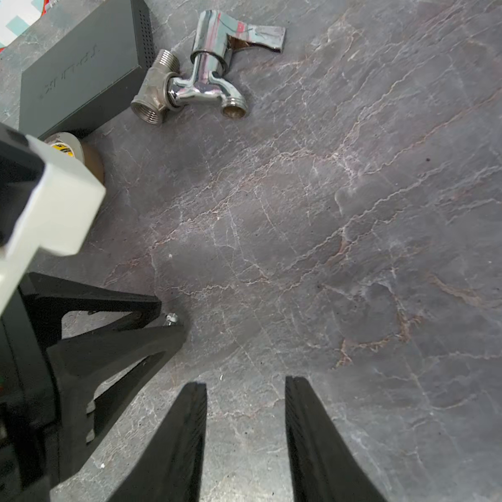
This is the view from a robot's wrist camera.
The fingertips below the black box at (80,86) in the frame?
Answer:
yes
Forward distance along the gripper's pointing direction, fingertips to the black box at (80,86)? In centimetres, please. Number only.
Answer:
23
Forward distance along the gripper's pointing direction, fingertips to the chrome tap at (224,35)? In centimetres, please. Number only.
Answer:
18
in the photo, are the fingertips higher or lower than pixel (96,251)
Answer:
lower
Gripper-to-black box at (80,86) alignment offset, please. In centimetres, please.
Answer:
left by 16, up by 9
